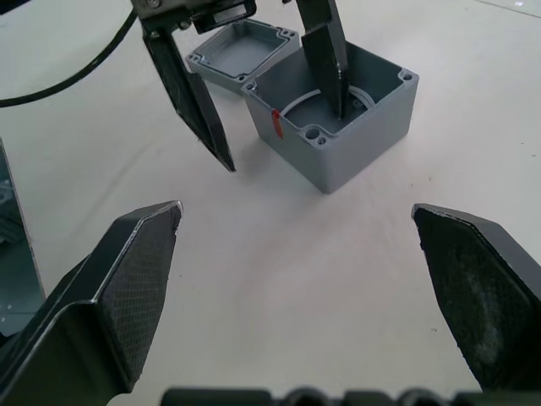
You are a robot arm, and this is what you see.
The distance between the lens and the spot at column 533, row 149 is 17.9 centimeters.
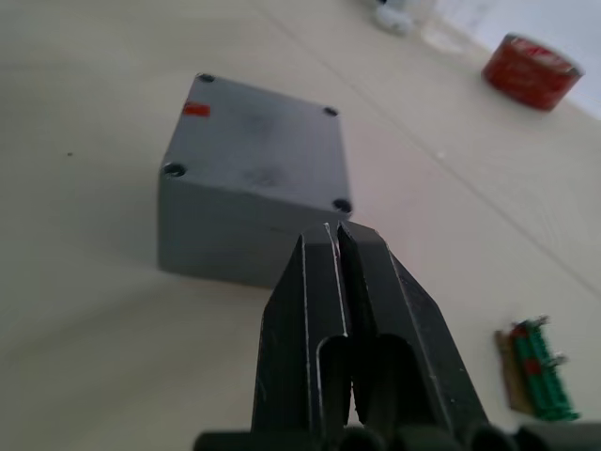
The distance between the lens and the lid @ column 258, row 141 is 16.0 centimeters.
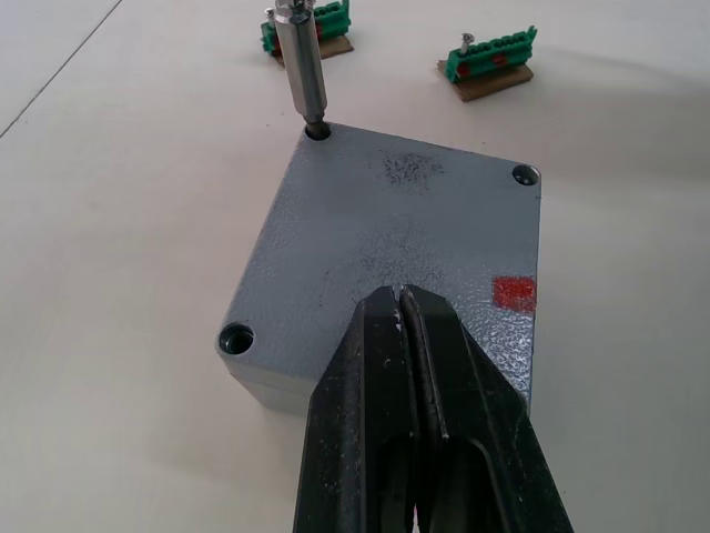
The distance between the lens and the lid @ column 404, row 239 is 11.3 centimeters.
